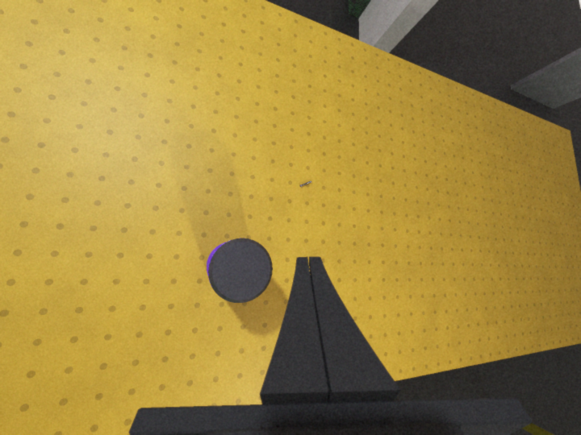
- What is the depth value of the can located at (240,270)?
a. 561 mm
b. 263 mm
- b. 263 mm
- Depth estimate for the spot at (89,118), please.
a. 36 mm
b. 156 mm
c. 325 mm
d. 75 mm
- c. 325 mm
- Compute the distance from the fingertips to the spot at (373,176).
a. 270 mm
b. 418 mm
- b. 418 mm
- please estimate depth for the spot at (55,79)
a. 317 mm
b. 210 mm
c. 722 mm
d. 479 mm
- a. 317 mm
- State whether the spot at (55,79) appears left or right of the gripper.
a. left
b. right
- a. left
